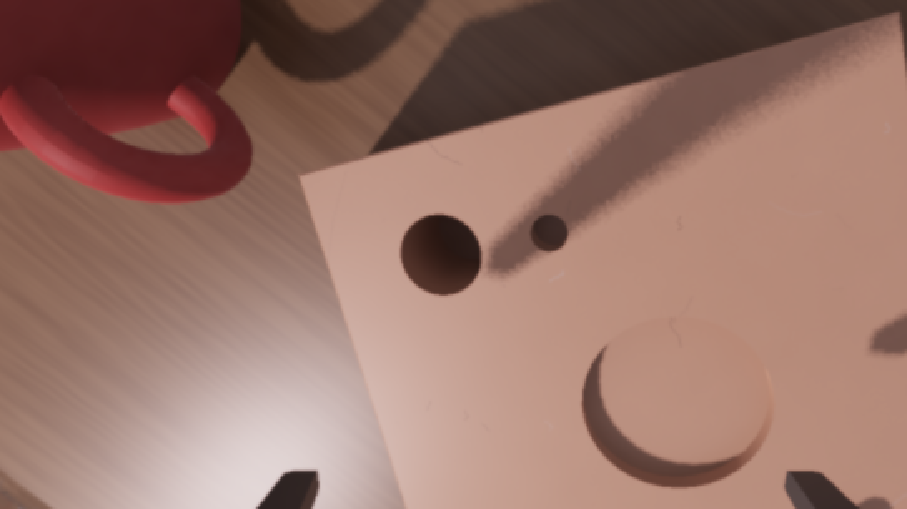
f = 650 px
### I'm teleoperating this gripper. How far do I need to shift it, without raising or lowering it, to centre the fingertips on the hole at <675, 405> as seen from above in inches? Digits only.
1

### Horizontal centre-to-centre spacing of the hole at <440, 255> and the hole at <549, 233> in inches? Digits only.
1

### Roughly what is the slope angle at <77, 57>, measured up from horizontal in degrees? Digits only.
88

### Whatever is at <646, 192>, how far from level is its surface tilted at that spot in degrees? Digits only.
0

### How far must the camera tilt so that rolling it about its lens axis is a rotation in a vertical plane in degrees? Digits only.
71

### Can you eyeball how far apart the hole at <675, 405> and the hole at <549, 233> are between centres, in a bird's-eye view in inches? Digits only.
2

